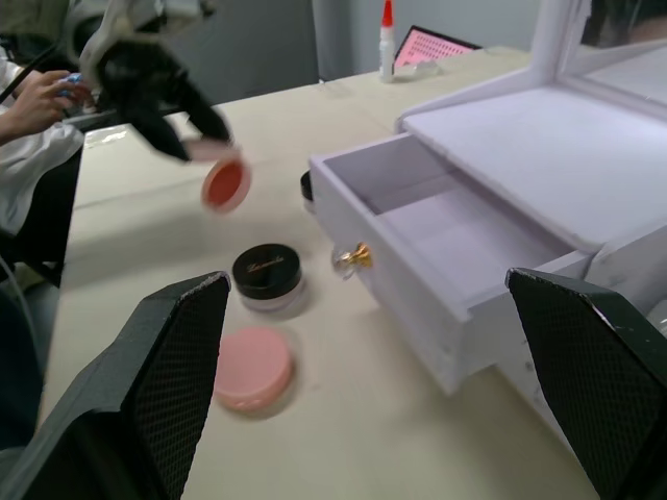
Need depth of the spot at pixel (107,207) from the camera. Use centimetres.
45.4cm

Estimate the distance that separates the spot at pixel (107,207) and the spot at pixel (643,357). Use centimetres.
49.7cm

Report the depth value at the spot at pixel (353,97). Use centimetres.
67.3cm

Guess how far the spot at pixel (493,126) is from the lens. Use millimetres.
248mm

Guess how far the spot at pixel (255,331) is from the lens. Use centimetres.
28.5cm

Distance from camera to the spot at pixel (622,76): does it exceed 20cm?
yes

